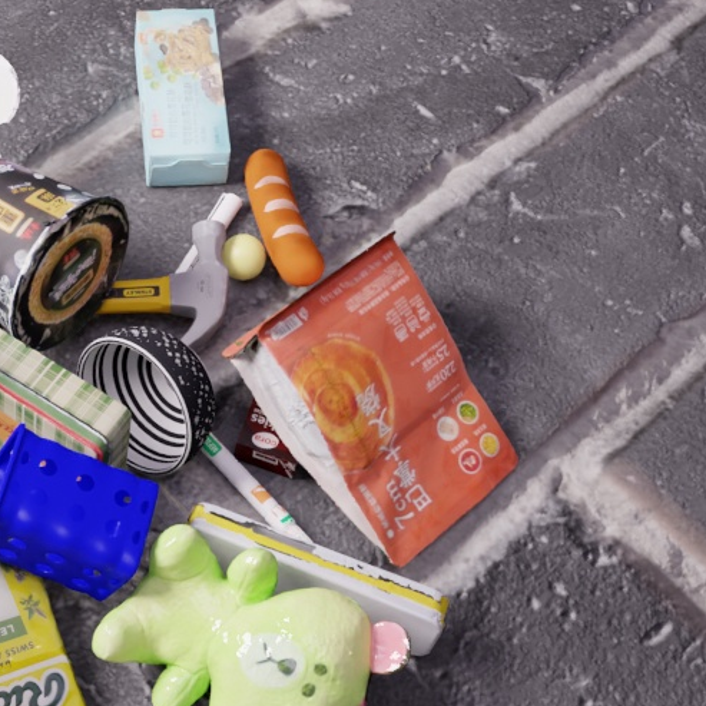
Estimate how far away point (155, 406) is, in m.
1.01
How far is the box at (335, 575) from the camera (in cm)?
100.5
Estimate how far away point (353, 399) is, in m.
1.01
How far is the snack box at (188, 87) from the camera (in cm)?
121.5
